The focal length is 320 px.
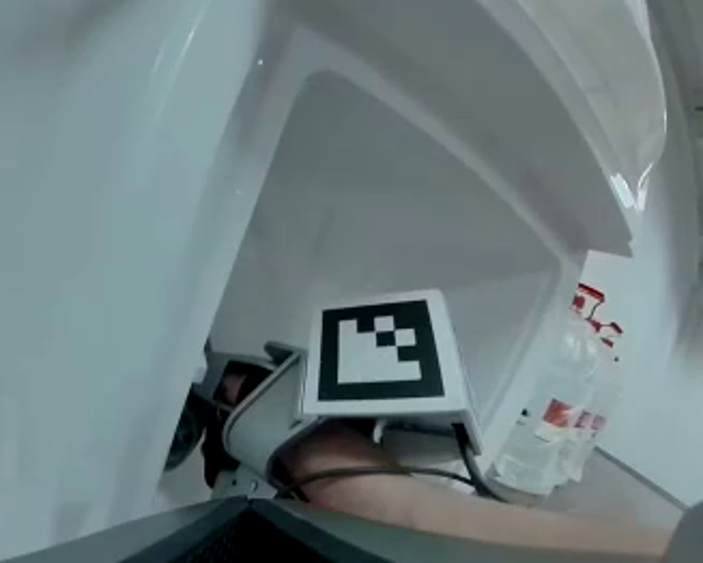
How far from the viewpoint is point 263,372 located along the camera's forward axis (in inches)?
6.27

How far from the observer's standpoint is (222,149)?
3.82 inches

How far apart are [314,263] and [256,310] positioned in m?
0.070

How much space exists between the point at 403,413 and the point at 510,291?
17.2 cm

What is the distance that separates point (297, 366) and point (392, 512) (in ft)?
0.252

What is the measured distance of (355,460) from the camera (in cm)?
12.8

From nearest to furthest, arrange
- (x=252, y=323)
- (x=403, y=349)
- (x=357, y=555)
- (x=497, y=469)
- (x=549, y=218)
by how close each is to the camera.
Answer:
(x=357, y=555), (x=403, y=349), (x=549, y=218), (x=252, y=323), (x=497, y=469)

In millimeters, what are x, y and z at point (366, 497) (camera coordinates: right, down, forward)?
(11, 91, 123)

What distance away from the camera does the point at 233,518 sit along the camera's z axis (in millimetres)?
74

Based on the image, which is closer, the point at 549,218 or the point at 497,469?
the point at 549,218

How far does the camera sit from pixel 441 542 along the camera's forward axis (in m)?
0.066

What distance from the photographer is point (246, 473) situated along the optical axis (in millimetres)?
127

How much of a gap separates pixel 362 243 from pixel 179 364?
214 mm

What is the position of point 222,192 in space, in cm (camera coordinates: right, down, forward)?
(-4.2, -3.1, 10.3)

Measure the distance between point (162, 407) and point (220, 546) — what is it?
0.064 meters

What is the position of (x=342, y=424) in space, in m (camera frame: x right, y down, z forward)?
(-0.002, 0.063, 0.136)

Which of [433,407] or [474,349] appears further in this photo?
[474,349]

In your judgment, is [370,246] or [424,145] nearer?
[424,145]

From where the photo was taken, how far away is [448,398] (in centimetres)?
12.2

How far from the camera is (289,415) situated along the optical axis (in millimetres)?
125

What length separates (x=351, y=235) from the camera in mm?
295

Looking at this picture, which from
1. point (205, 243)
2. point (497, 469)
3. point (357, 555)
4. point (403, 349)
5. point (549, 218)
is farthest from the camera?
point (497, 469)

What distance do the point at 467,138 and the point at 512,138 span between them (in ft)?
0.072
